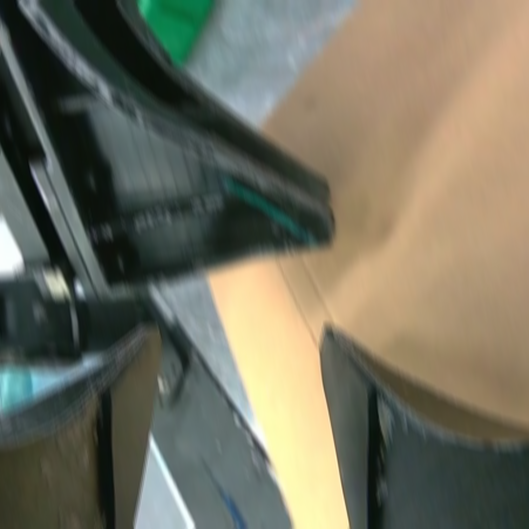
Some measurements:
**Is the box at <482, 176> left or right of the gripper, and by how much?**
82mm to the right

